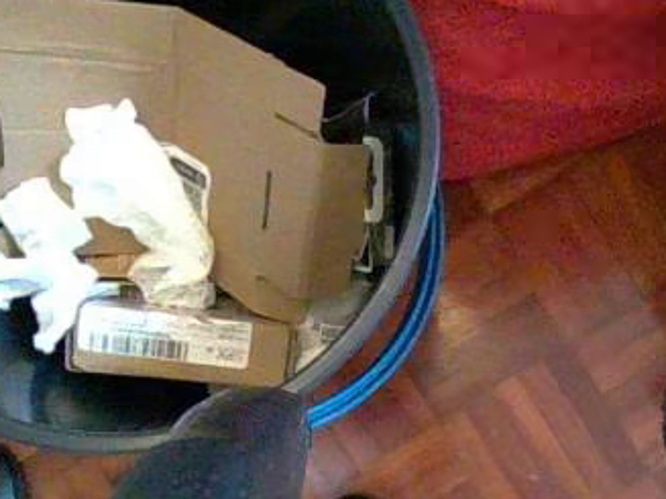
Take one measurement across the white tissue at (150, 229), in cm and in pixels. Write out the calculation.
Physical span ~ 13.2 cm
Edges: (77, 108), (197, 308)
Span in the image = sqrt((197 - 77)**2 + (308 - 108)**2) = 233 px
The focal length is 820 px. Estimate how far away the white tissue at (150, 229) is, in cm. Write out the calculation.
Depth = focal length * physical span / span in the image = 820 * 13.2 / 233 = 46.5 cm
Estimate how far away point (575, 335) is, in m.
0.663
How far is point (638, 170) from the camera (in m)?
0.659
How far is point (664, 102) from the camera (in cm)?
65.3
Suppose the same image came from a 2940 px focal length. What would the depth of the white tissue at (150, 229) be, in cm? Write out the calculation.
Depth = focal length * physical span / span in the image = 2940 * 13.2 / 233 = 166.6 cm
